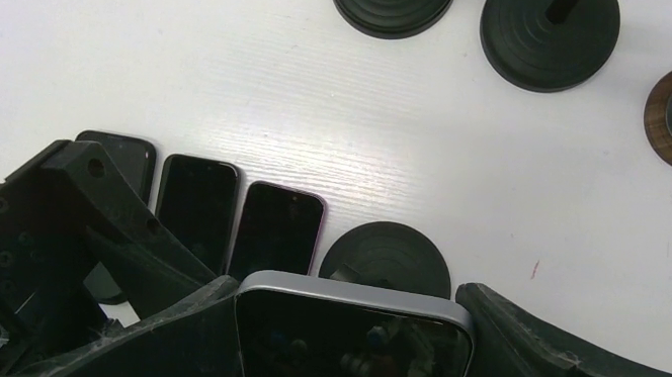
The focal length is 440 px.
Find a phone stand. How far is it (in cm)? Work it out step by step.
Pixel: (549, 28)
Edge pixels: (482, 41), (615, 41)
Span in the image = 615 - 482 = 133 px
True span ≈ 10.8 cm
Depth = focal length × true span / span in the image = 440 × 10.8 / 133 = 35.7 cm
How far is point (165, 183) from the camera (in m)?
0.39
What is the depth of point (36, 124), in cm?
40.4
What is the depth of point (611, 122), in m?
0.37
